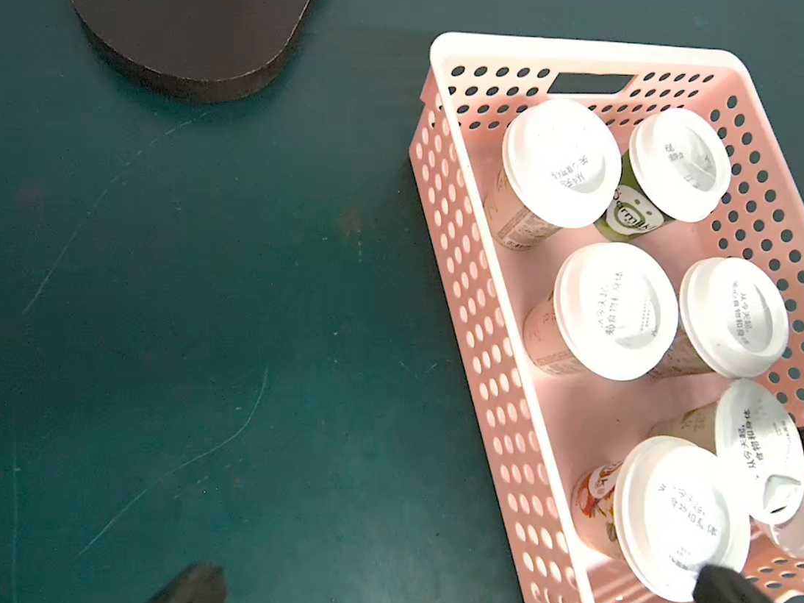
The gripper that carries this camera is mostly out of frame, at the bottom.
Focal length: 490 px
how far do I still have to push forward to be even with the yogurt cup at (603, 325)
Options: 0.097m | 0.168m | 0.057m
0.168m
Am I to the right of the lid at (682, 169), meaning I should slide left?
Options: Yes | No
No
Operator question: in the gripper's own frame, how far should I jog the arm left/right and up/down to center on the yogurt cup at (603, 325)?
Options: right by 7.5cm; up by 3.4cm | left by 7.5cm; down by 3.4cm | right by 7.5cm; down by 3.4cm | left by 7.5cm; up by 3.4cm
right by 7.5cm; down by 3.4cm
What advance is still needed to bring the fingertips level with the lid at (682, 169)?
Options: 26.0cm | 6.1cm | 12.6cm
26.0cm
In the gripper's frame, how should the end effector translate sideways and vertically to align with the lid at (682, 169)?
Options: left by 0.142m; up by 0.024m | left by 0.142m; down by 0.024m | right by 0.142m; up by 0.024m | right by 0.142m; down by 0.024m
right by 0.142m; up by 0.024m
